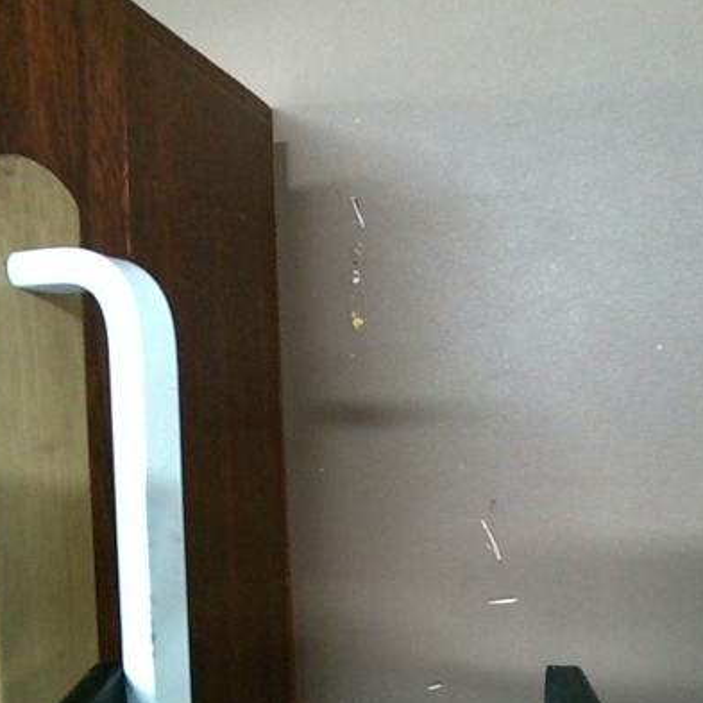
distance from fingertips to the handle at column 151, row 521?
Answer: Around 64 mm, I'd say.
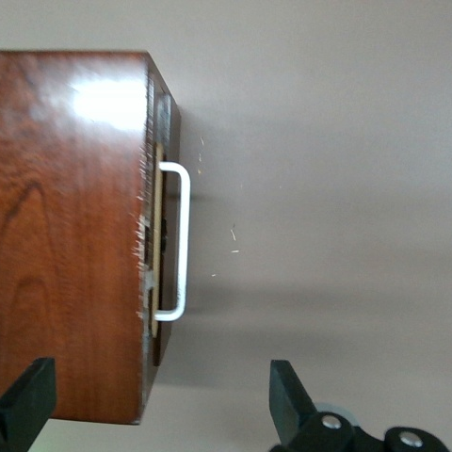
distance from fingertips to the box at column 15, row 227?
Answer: Around 232 mm, I'd say.
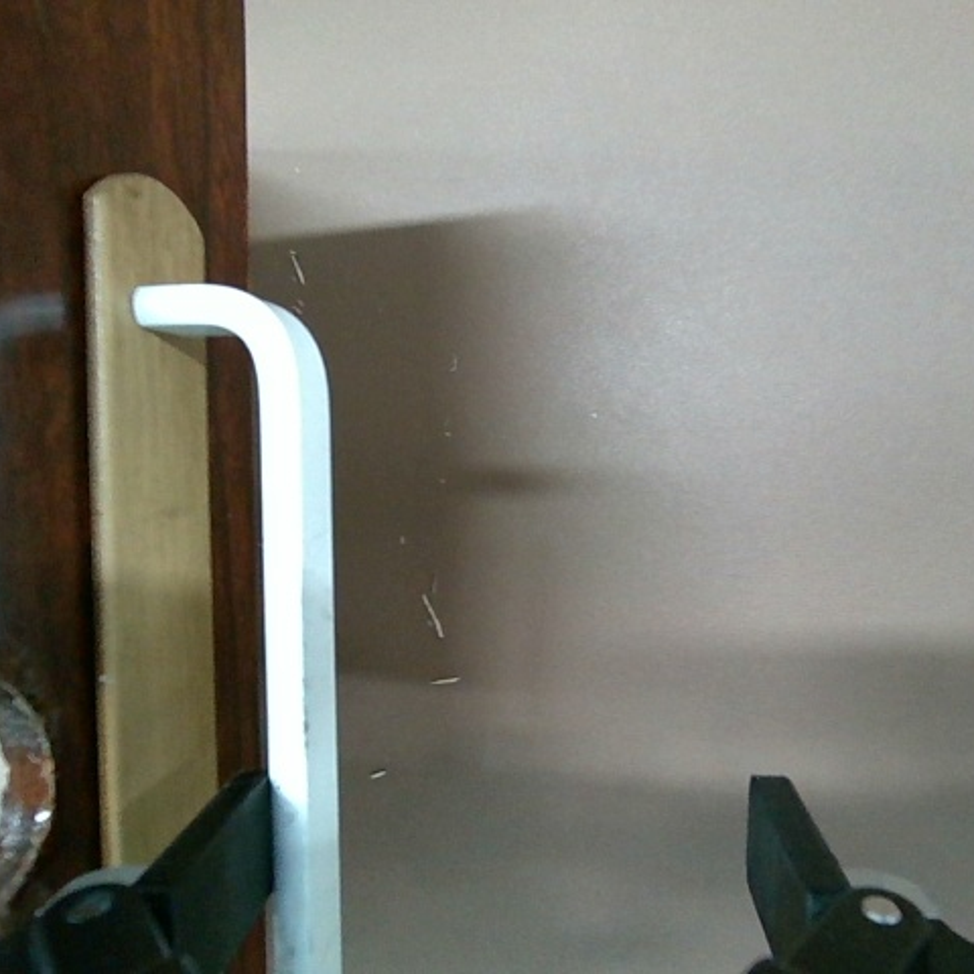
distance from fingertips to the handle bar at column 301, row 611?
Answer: Around 64 mm, I'd say.
